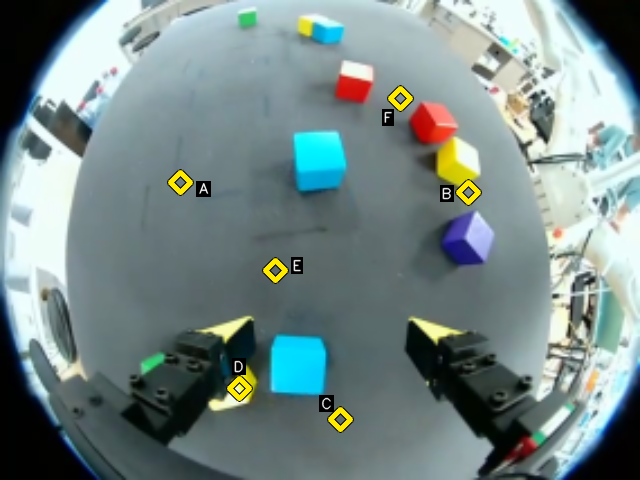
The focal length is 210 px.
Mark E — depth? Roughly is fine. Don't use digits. fourteen centimetres
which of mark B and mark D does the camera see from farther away mark B
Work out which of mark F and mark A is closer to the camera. mark A
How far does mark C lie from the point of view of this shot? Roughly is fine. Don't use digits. twelve centimetres
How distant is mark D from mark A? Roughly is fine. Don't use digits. sixteen centimetres
